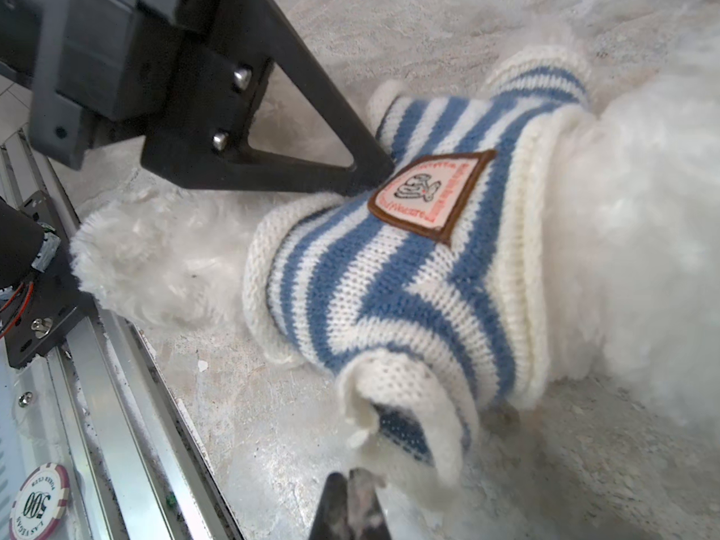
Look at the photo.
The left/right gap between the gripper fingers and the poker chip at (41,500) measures 170 mm left.
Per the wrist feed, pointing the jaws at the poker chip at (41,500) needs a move down.
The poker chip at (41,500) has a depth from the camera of 220 mm.
